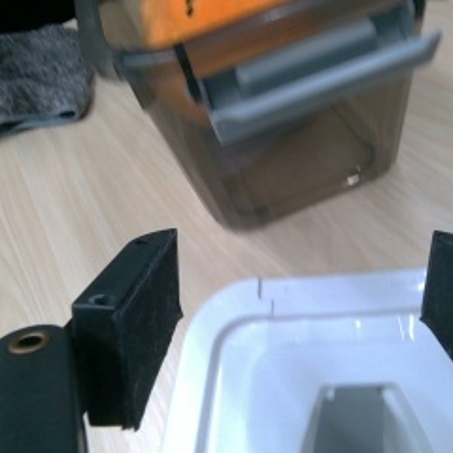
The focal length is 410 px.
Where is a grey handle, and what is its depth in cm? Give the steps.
Location: (291, 82)
Opposite edges: (310, 37), (335, 101)
Apparent size = √((335 − 310)² + (101 − 37)²) = 69 px
True size ≈ 2.6 cm
Depth = focal length × true size ÷ apparent size = 410 × 2.6 ÷ 69 = 15.4 cm
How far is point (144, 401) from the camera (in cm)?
7.8
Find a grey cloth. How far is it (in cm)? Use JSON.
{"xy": [21, 89], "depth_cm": 37.7}
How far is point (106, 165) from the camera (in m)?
0.328
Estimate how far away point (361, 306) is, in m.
0.201
